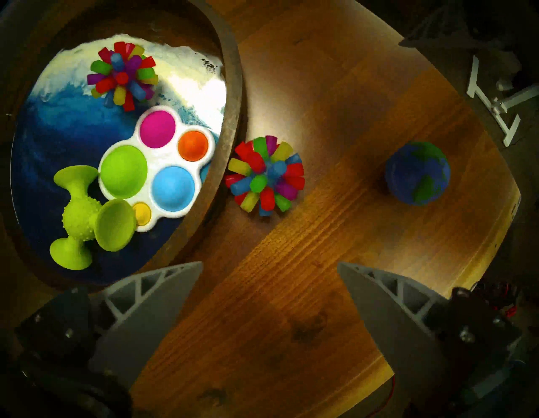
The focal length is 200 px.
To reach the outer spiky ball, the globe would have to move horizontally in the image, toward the left.
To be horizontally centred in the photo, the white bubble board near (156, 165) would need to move right.
